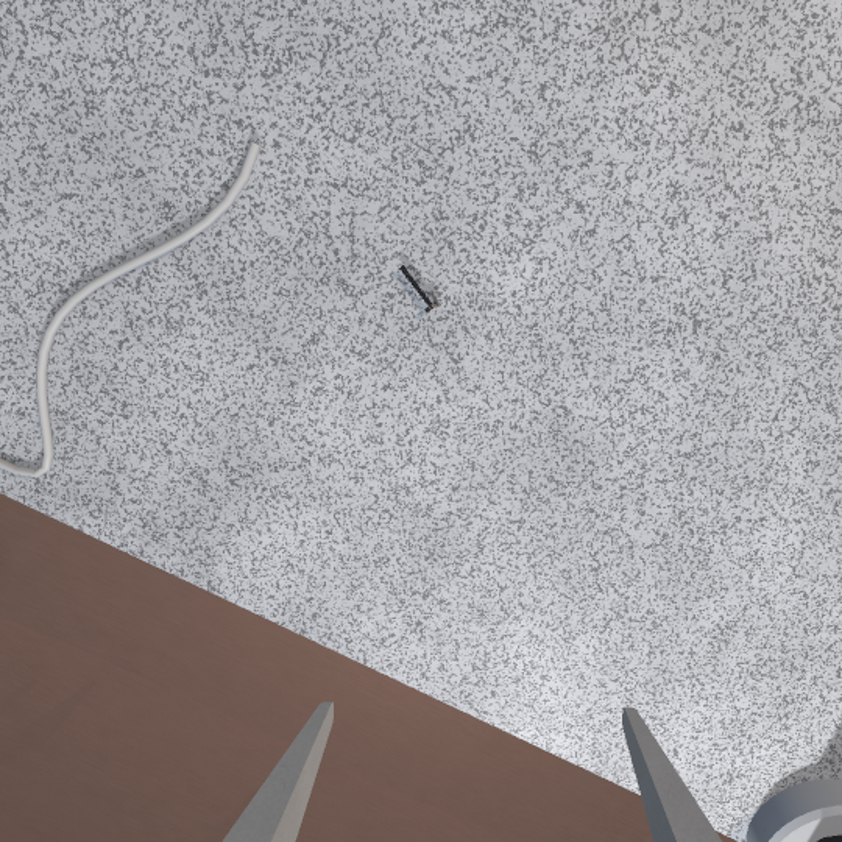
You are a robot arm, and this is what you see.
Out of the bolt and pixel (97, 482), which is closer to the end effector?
The bolt is nearer.
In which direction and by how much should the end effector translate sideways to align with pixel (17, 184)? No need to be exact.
From here, 21cm left.
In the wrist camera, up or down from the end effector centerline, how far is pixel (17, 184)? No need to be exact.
Nudge it 15cm up.
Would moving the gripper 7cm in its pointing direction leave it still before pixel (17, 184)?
yes
